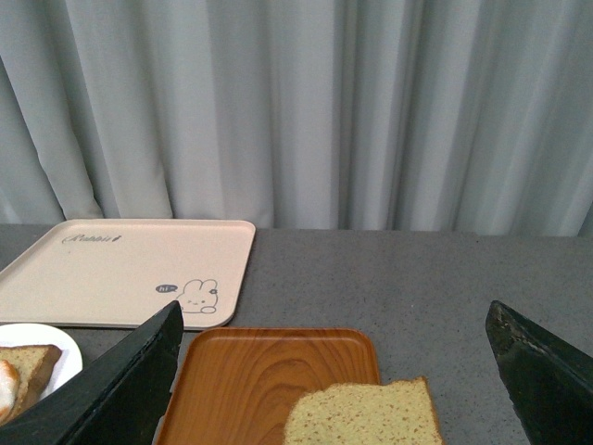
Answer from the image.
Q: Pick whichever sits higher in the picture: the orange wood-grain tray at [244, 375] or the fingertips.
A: the fingertips
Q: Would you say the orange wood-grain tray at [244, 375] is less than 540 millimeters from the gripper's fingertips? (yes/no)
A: yes
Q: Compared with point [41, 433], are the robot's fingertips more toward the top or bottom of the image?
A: top
